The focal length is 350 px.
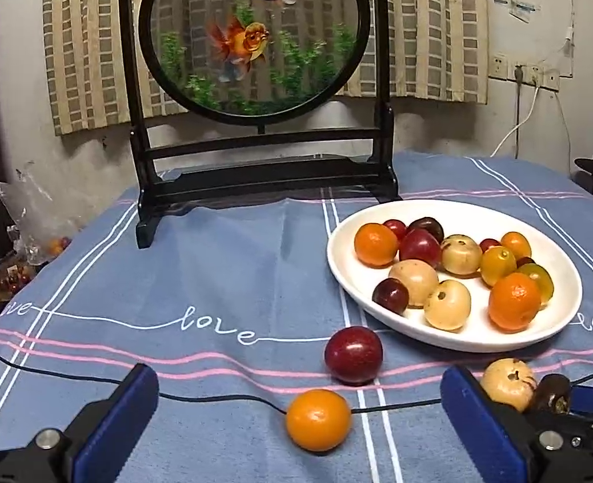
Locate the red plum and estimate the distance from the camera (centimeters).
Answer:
[354, 354], 21.5 centimeters

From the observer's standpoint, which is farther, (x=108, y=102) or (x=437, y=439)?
(x=108, y=102)

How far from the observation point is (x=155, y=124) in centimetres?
108.4

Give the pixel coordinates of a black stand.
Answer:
[261, 74]

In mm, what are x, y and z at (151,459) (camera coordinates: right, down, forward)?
(-89, 131, 170)

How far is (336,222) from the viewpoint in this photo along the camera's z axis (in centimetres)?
44.8

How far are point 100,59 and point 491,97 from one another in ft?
4.269

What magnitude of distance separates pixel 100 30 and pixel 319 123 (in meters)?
0.794

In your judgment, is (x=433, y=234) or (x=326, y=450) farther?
(x=433, y=234)

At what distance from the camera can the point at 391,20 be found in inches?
34.57

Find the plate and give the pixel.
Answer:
(563, 313)

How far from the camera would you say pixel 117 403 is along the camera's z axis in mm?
80

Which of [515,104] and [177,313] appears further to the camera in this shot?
[515,104]

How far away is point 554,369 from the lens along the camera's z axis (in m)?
0.207

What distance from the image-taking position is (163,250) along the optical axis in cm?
40.1

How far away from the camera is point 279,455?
174 millimetres

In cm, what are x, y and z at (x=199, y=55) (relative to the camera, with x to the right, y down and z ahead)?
(-12.5, -24.4, 40.2)

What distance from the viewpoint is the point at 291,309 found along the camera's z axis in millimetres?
296

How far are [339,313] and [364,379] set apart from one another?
3.05 inches

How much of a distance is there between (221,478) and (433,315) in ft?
0.604
